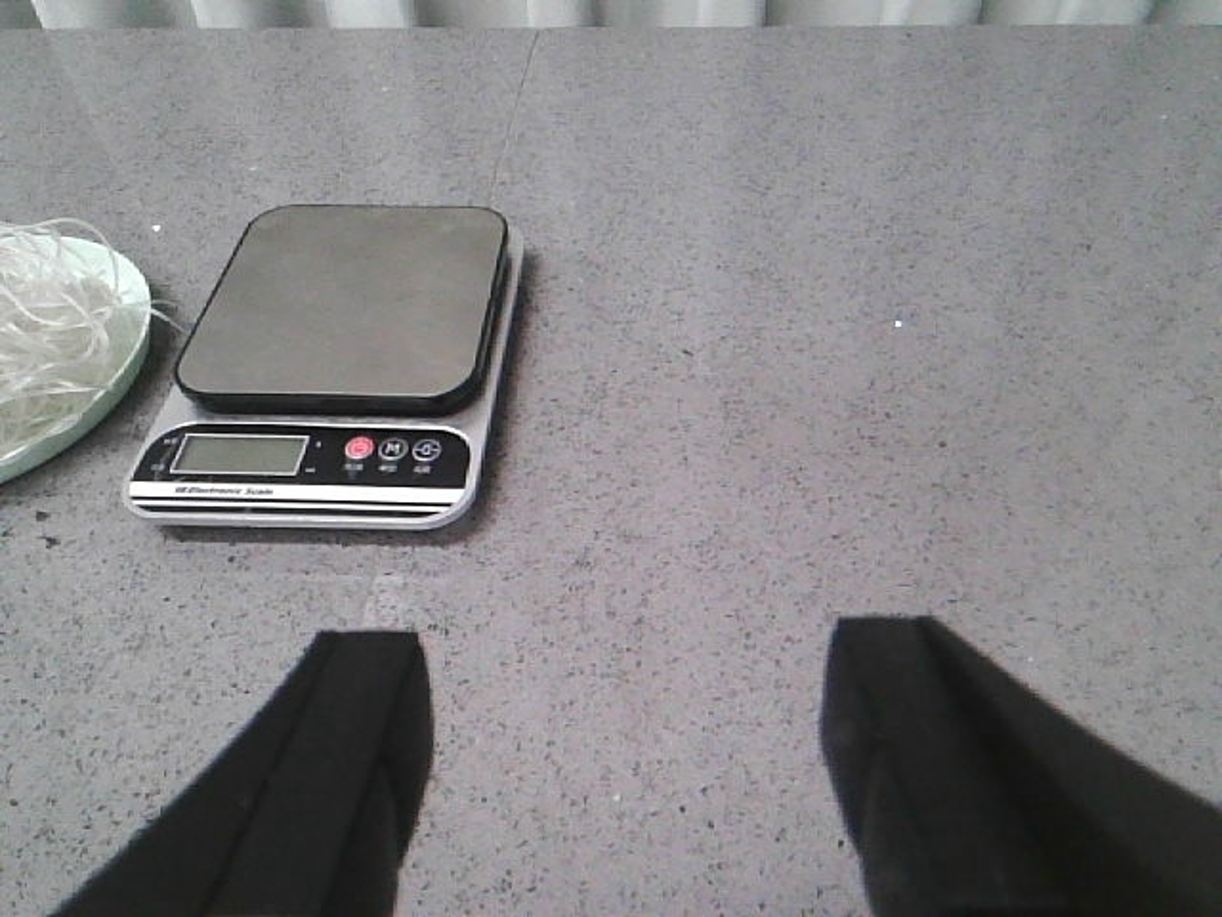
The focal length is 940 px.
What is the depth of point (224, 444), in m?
0.406
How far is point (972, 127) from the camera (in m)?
0.600
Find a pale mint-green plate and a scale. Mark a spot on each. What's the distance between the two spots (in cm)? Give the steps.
Pale mint-green plate: pixel (128, 323), depth ≈ 45.6 cm
Scale: pixel (333, 400), depth ≈ 40.7 cm
Difference in the image plane ≈ 11.8 cm
Depth difference = 45.6 - 40.7 = 4.9 cm
Distance = sqrt(difference in the image plane^2 + depth difference^2) = sqrt(11.8^2 + 4.9^2) = 12.8 cm
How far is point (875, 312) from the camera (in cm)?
48.3
